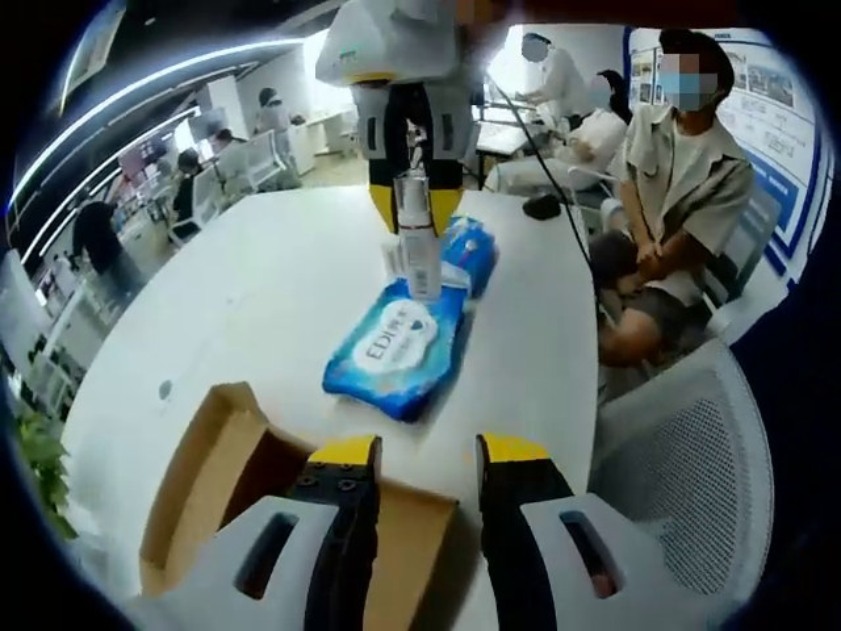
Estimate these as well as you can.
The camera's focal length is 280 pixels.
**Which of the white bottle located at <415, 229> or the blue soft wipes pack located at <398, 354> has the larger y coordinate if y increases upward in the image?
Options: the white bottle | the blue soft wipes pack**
the white bottle

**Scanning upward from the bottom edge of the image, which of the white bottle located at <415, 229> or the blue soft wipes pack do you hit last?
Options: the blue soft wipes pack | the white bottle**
the white bottle

